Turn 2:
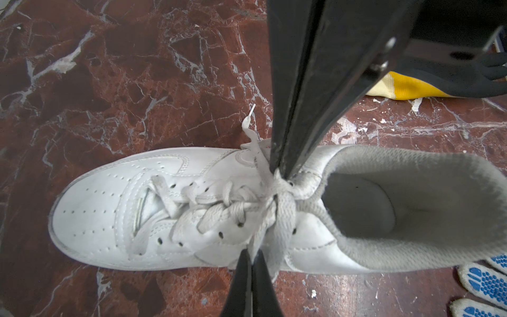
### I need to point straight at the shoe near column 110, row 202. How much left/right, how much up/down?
3.8 inches to the left, 0.3 inches up

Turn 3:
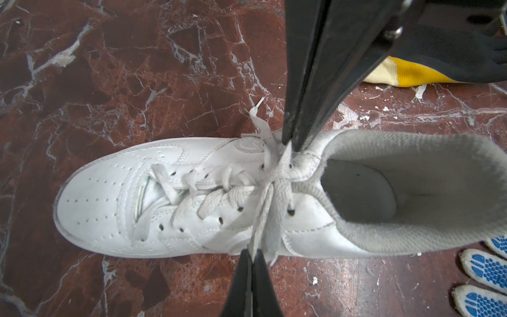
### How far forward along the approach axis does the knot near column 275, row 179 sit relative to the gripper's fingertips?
about 0.3 inches

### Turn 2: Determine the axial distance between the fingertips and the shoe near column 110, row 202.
about 1.4 inches

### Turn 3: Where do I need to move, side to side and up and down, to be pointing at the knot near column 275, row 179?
0.4 inches to the right, 1.7 inches up

